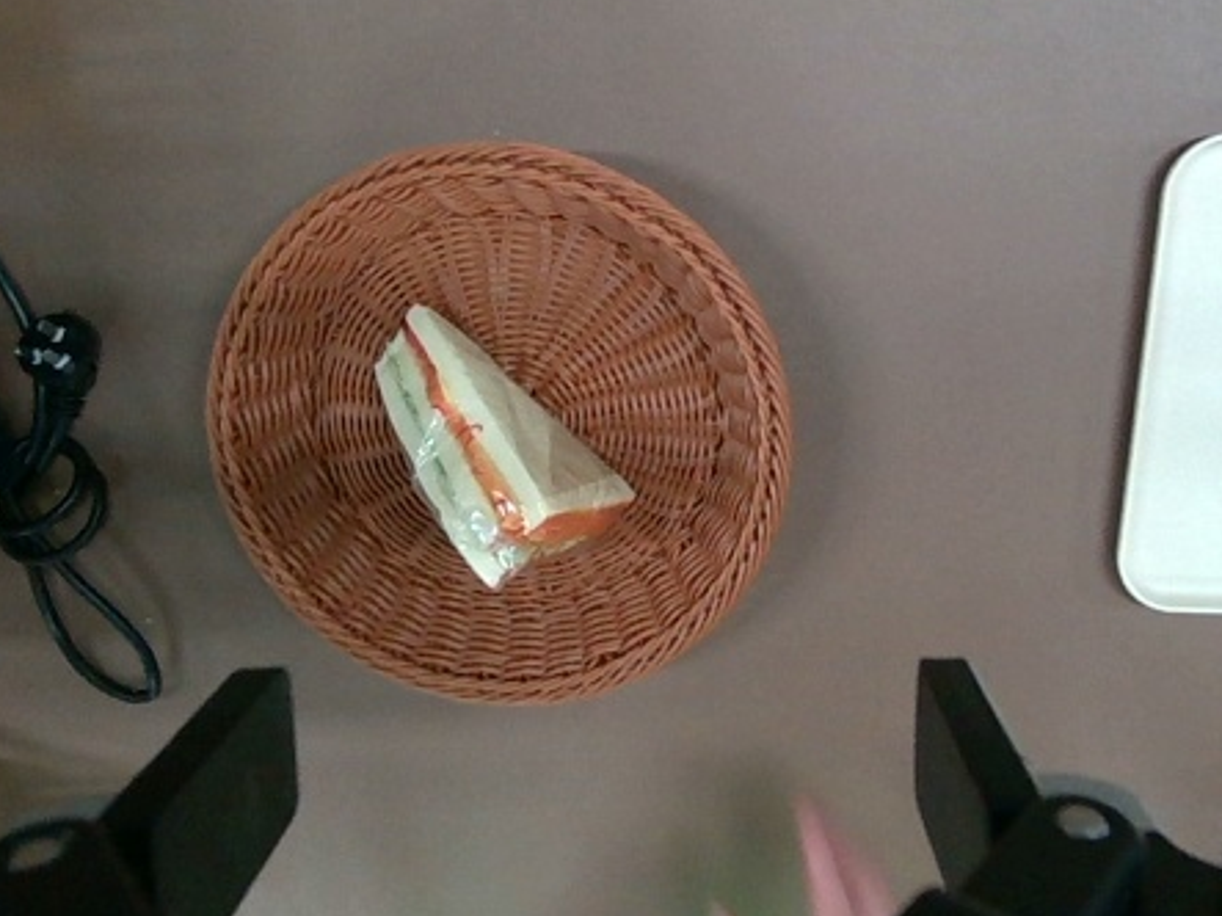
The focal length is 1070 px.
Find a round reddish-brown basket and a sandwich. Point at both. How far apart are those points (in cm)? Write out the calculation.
Round reddish-brown basket: at (652, 313), depth ≈ 56.1 cm
Sandwich: at (495, 451), depth ≈ 48.6 cm
Gap across the image ≈ 9.1 cm
Depth gap = 56.1 - 48.6 = 7.5 cm
Straight-line distance = √(gap across the image² + depth gap²) = √(9.1² + 7.5²) = 11.8 cm
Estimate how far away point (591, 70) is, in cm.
54.9
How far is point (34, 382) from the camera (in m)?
0.571
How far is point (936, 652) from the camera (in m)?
0.618
